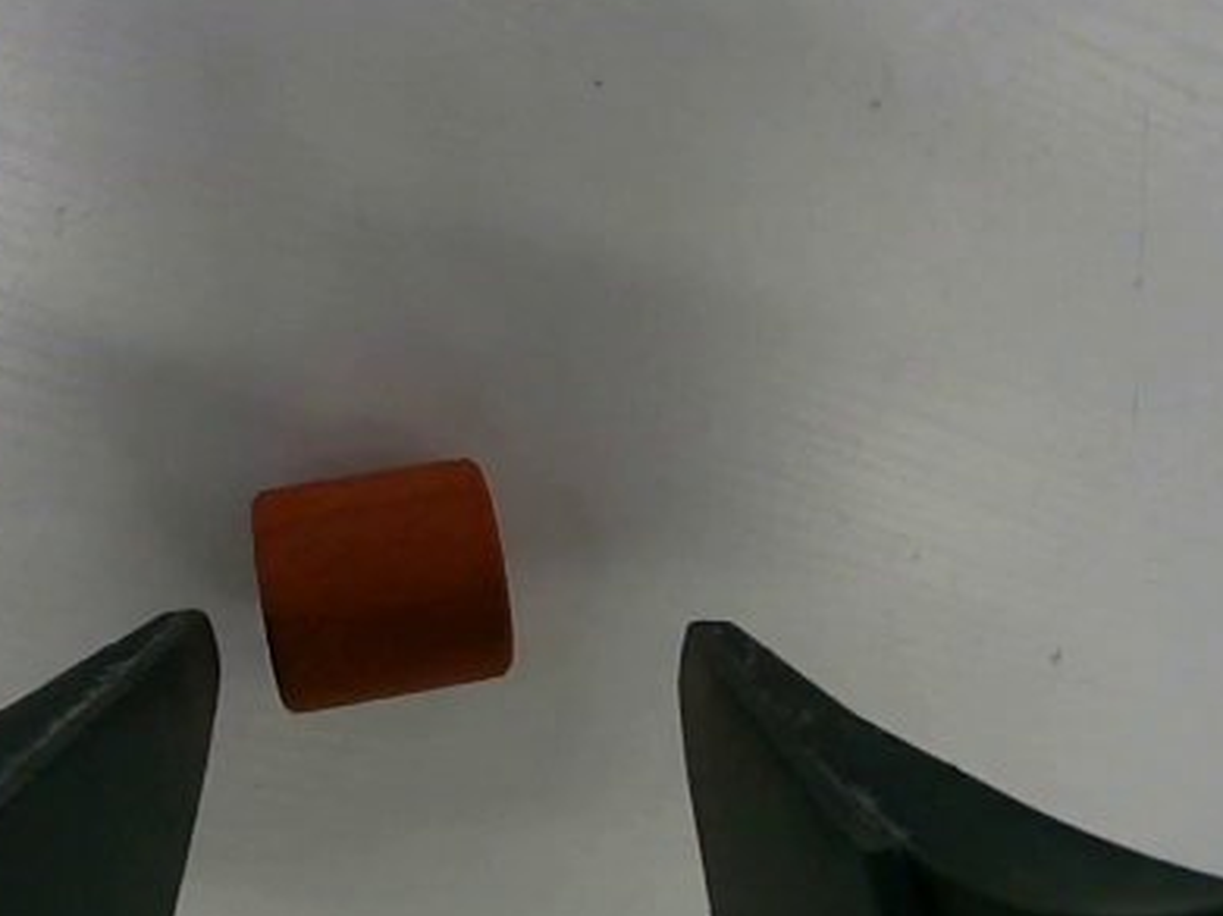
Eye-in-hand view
Range to the orange-brown block? In m, please. Digits only.

0.150

I'm curious how wide the orange-brown block is. In m, please. Digits only.

0.029

